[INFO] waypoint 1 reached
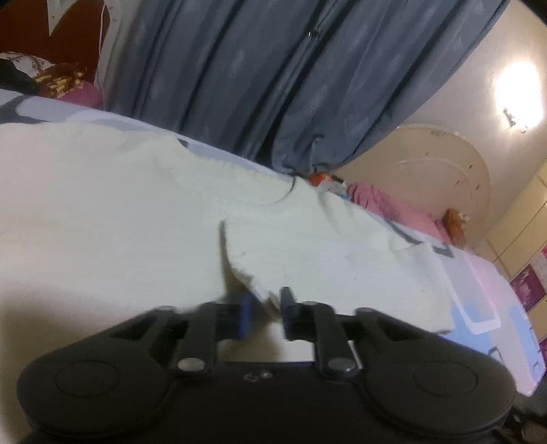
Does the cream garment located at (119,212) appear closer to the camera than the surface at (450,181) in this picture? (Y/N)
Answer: Y.
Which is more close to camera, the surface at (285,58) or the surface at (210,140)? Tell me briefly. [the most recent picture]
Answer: the surface at (285,58)
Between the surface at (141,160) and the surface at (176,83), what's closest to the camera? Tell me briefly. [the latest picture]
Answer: The closer one is the surface at (141,160).
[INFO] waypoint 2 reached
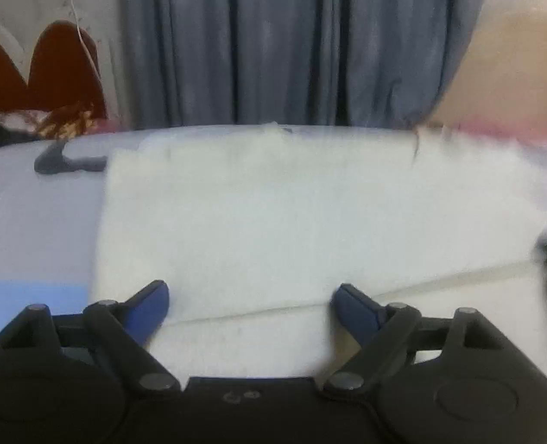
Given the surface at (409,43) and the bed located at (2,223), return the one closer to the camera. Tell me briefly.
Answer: The bed located at (2,223) is the nearer one.
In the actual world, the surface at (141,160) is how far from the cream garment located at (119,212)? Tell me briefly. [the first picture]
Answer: Just about 6.5 cm.
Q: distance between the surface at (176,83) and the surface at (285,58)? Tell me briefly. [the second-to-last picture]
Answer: Straight line: 46.2 cm.
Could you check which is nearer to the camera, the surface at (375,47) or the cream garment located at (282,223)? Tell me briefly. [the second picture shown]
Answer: I'd say the cream garment located at (282,223).
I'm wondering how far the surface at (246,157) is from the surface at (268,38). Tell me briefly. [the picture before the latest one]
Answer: I get 56.7 cm.
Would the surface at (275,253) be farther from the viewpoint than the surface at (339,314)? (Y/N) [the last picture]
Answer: Y.
